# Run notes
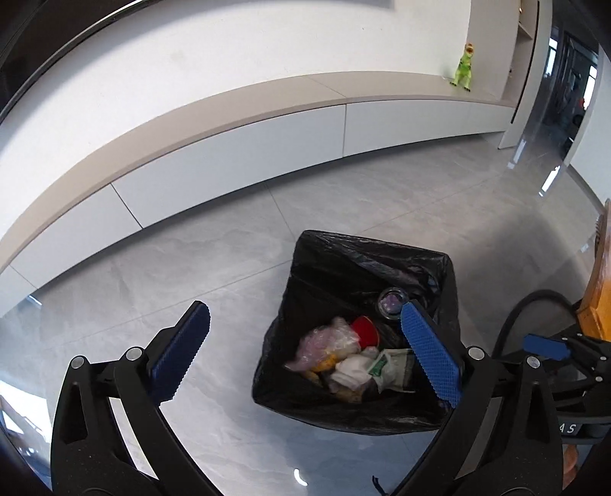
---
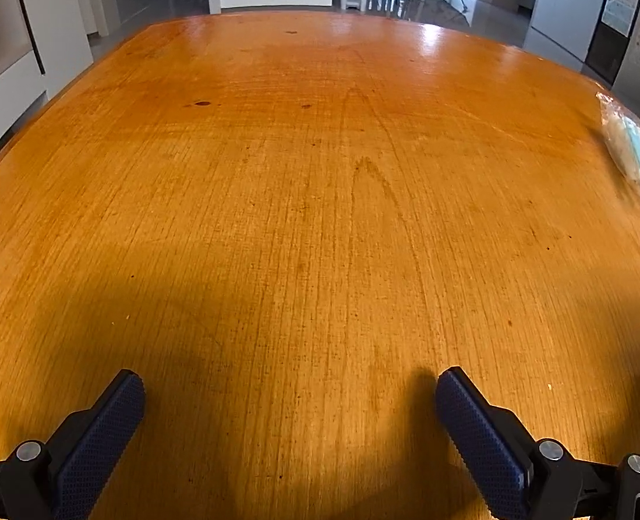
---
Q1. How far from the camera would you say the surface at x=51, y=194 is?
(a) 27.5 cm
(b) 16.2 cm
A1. b

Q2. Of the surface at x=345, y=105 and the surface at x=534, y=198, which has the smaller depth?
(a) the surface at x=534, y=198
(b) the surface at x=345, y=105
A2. a

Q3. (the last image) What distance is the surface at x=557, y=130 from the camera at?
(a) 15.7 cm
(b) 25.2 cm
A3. b

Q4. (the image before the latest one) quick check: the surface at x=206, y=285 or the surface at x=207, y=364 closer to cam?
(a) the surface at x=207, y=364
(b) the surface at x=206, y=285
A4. a

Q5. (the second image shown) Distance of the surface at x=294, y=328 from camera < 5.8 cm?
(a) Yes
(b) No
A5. b

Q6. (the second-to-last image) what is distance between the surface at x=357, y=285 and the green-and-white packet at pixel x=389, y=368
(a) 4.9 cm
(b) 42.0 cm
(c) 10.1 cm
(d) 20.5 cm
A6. d

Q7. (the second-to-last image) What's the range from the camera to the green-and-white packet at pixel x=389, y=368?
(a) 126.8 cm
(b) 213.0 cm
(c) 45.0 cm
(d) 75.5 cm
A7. c

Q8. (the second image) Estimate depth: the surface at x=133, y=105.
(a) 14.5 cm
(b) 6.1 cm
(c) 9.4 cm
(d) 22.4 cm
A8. d

